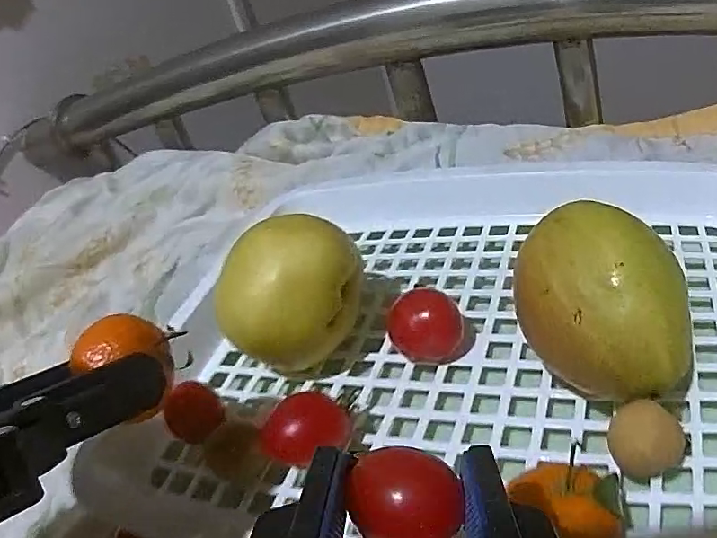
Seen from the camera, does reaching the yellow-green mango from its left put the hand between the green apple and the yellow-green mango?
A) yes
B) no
A

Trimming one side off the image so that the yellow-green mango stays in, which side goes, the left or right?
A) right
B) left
B

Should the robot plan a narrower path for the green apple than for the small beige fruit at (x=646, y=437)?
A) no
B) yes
A

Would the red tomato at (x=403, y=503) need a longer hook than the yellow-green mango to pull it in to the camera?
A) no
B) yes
A

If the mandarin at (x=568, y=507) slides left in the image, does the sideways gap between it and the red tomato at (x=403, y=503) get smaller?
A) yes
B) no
A

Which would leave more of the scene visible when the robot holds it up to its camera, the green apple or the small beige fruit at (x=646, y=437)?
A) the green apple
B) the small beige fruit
B

